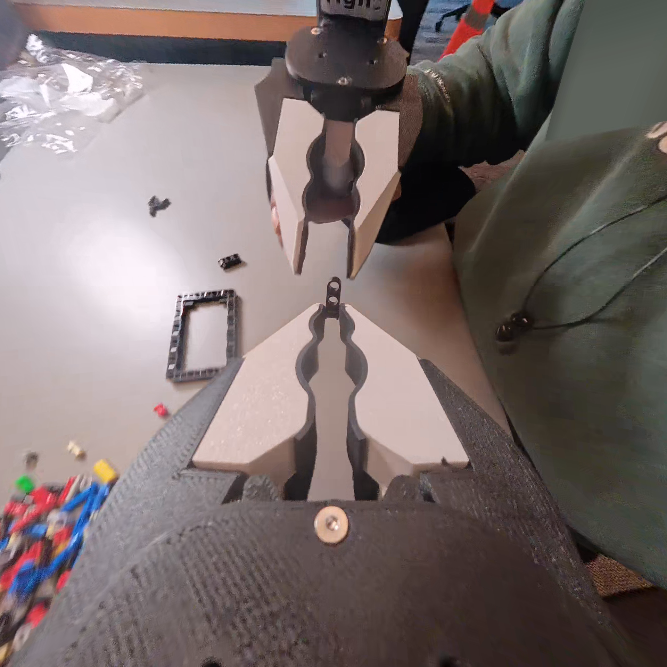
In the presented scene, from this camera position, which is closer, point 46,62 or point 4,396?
point 4,396

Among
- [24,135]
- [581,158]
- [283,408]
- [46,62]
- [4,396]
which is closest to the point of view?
[283,408]

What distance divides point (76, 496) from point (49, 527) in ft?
0.064

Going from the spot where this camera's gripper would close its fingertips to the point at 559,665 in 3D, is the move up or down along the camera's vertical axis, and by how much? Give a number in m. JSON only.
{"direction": "down", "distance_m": 0.058}

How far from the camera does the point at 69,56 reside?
438mm

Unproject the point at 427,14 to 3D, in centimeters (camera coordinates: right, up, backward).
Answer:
(83.9, 284.2, -249.0)

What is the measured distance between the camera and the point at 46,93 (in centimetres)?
40.2

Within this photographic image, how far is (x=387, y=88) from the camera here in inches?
6.43

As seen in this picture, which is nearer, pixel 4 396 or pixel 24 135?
pixel 4 396

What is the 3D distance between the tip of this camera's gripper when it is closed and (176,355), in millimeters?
166

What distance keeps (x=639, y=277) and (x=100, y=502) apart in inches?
14.20

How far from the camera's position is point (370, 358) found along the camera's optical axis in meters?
0.096

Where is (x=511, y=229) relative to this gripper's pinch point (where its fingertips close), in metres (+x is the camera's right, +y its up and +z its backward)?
(0.151, 0.073, -0.084)

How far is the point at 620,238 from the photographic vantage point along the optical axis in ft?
0.530

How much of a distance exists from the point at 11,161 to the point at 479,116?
58.3 centimetres

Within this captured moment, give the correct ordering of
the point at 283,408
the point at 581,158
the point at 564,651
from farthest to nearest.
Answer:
1. the point at 581,158
2. the point at 283,408
3. the point at 564,651

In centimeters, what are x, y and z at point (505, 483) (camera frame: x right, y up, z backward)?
(3.7, -3.2, -6.1)

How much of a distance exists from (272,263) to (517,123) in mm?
313

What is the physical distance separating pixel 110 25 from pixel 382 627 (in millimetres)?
799

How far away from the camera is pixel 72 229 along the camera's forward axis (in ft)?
1.031

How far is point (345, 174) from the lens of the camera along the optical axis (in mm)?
205

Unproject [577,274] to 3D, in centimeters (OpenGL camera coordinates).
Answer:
(16.0, 3.9, -18.3)

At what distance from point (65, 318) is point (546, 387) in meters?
0.413

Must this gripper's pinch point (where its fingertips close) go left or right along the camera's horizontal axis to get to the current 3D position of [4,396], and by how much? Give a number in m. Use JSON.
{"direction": "left", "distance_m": 0.267}

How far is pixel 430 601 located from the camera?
0.042 metres

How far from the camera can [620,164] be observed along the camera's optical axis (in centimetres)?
17.4
